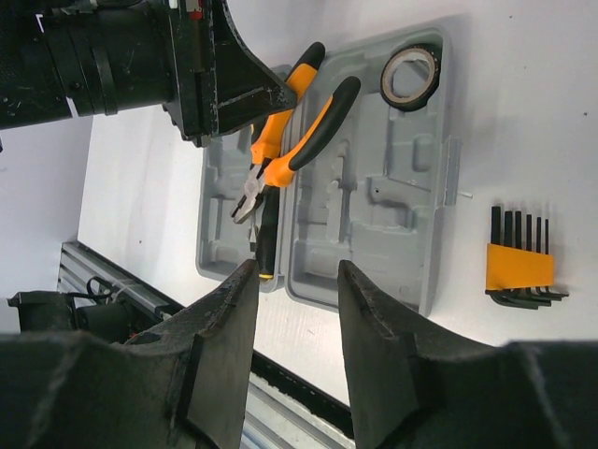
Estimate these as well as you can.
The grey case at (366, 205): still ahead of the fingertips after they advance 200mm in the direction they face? No
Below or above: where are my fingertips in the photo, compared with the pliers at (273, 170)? Below
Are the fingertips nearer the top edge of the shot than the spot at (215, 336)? Yes
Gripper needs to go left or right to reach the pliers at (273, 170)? Left
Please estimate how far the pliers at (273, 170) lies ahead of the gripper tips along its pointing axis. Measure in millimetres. 138mm
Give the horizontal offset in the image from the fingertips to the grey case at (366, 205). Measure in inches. Right 2.0in
